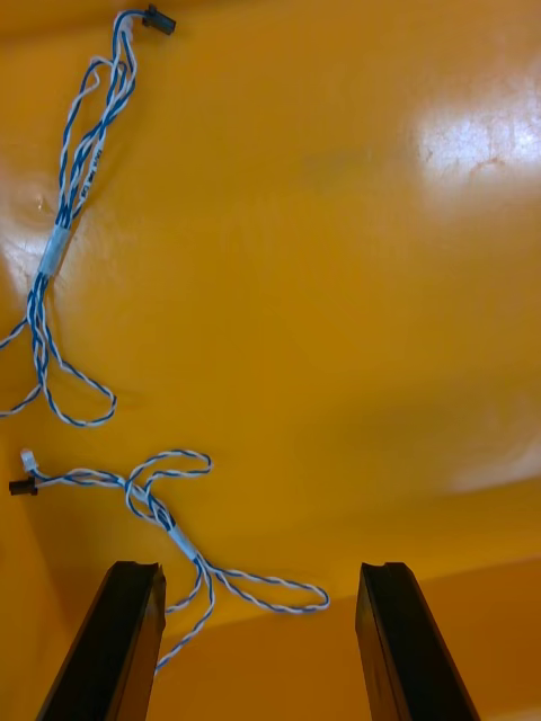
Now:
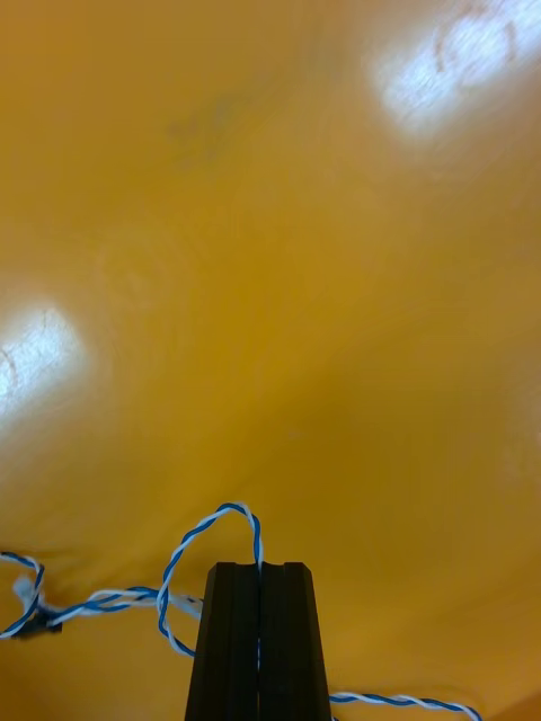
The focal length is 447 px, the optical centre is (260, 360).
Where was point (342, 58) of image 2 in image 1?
[415, 159]
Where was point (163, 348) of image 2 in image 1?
[245, 287]
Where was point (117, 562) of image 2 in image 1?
[159, 413]
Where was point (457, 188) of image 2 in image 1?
[450, 259]
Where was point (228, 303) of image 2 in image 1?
[295, 275]
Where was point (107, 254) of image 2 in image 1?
[235, 216]
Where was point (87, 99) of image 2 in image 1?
[261, 120]
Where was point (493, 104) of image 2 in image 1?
[487, 219]
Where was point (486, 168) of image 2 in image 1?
[470, 254]
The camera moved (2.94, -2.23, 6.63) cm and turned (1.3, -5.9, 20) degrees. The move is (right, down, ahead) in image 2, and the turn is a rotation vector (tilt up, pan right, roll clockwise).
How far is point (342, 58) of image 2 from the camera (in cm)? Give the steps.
Same point in image 1: (415, 159)
Lens distortion: small
Without the rotation = (415, 159) rotated by (-1.3, 5.9, -20) degrees = (386, 115)
Shift in y = 115 - 58 = 57 px
Pixels from centre = 115 - 360 = -245 px
Depth = (focal length * move down - pixels from centre * move ahead) / shift = (447 * (-2.23) - (-245) * 6.63) / 57 = (-996.81 - (-1624.35)) / 57 = 627.54 / 57 = 11.0 cm
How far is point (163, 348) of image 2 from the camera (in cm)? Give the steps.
Same point in image 1: (245, 287)
Lens distortion: small
Without the rotation = (245, 287) rotated by (-1.3, 5.9, -20) degrees = (268, 299)
Shift in x = 268 - 163 = 105 px
Pixels from centre = 268 - 260 = 8 px
Depth = (focal length * move right - pixels from centre * move ahead) / shift = (447 * 2.94 - 8 * 6.63) / 105 = (1314.18 - 53.04) / 105 = 1261.14 / 105 = 12.0 cm
